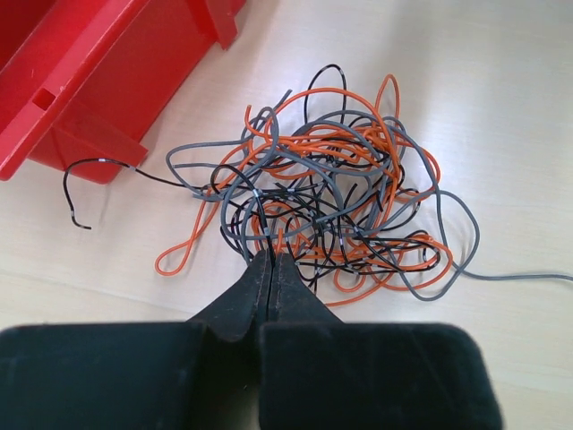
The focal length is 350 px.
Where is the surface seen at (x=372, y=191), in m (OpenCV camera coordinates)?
(0.046, -0.016, 0.192)

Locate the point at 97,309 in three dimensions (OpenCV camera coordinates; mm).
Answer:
(-112, 52, 204)

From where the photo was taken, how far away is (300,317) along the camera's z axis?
79mm

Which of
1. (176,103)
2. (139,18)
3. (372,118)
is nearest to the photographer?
(139,18)

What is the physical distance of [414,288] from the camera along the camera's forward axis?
19.7 centimetres

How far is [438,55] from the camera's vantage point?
0.689ft

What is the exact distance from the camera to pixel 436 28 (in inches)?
8.34

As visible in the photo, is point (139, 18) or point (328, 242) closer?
point (139, 18)

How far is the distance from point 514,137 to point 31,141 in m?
0.243

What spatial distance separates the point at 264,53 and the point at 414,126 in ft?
0.332

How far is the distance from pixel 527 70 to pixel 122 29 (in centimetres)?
22.1

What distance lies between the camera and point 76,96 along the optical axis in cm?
14.1

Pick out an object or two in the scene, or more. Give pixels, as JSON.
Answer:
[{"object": "cables", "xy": [331, 188]}]

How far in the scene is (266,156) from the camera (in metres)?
0.175

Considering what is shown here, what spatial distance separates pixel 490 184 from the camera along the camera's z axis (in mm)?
202

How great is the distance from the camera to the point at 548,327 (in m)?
0.193
